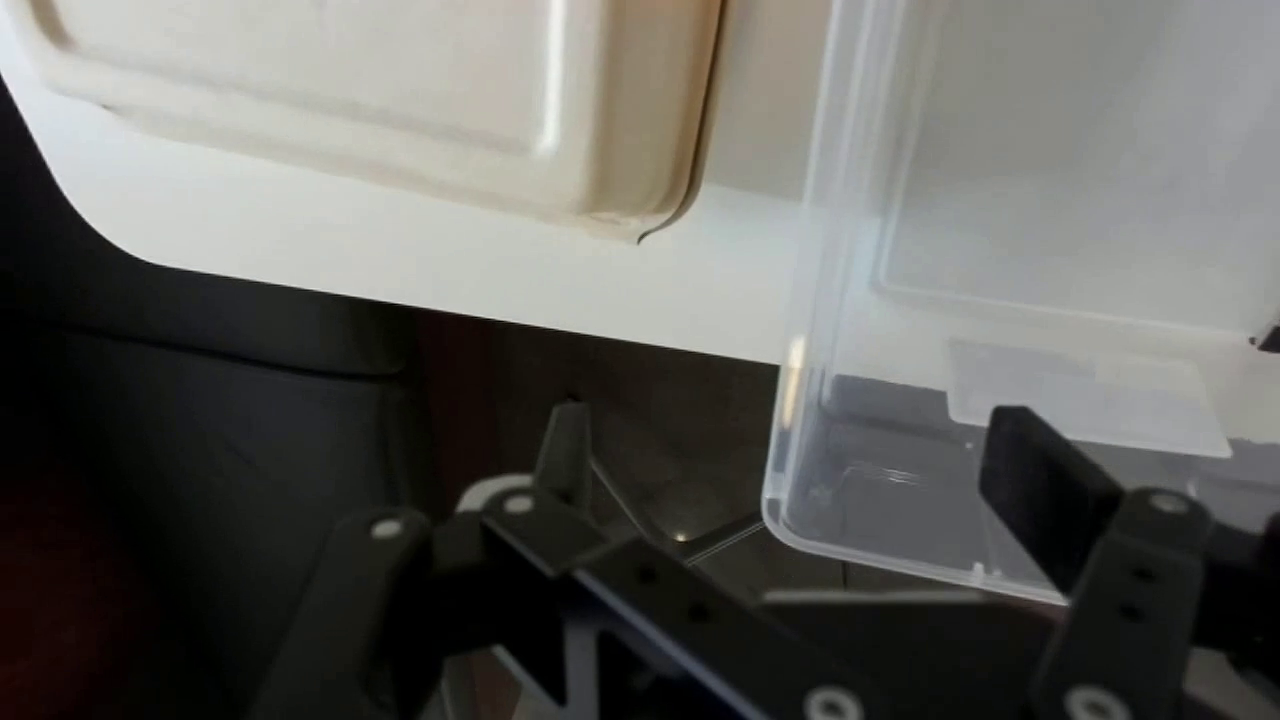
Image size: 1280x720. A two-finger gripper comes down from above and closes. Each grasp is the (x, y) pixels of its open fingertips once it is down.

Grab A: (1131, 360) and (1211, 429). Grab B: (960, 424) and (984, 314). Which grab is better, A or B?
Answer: B

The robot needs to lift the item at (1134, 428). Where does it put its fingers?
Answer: [[1044, 431], [1095, 325]]

